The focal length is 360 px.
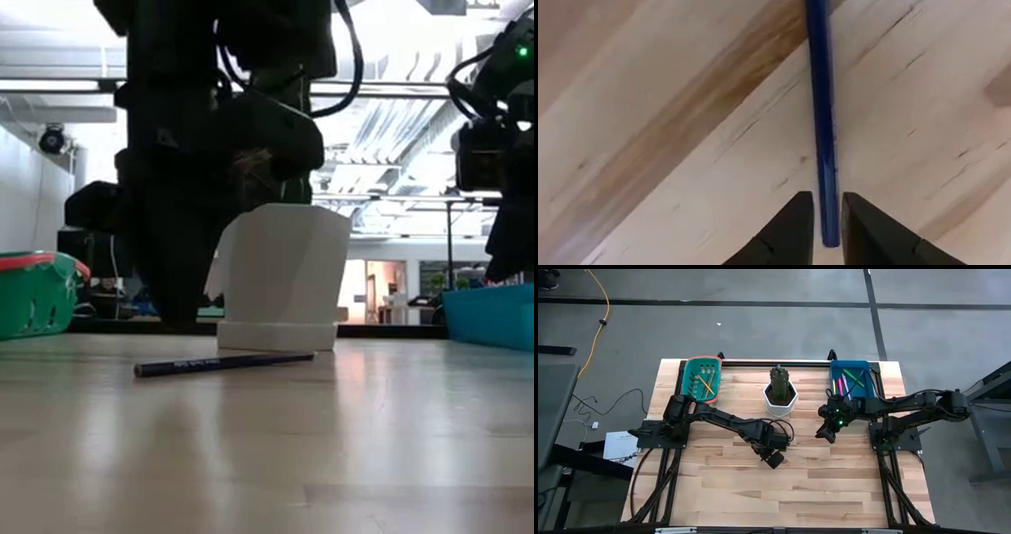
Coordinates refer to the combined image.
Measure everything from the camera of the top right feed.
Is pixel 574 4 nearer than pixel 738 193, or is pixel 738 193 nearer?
pixel 574 4

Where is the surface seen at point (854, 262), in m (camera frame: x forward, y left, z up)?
(0.089, -0.020, -0.033)

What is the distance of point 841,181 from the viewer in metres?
0.14

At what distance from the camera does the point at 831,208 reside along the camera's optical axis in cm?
13.6

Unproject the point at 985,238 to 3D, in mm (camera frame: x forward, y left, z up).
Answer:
(145, -89, -45)

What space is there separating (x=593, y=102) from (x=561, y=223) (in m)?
0.05

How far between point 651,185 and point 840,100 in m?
0.07

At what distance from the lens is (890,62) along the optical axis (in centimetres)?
12.2

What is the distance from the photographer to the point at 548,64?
0.12m

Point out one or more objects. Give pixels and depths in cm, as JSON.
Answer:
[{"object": "dark blue pencil", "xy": [822, 100], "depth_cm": 12.3}]

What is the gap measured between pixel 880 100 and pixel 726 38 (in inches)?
2.22

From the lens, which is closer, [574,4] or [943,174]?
[574,4]

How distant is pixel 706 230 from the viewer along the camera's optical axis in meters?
0.14

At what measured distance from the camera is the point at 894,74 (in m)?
0.12

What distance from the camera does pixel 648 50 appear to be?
4.67 inches

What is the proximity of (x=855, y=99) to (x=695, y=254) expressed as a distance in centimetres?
8.5

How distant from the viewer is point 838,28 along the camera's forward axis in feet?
0.39
